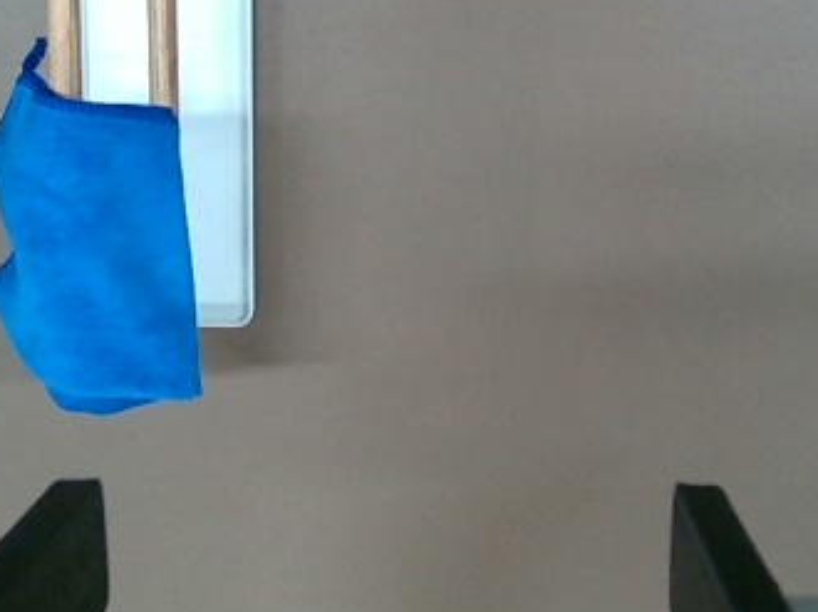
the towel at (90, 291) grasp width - 8.2 centimeters
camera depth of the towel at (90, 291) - 46.9 centimeters
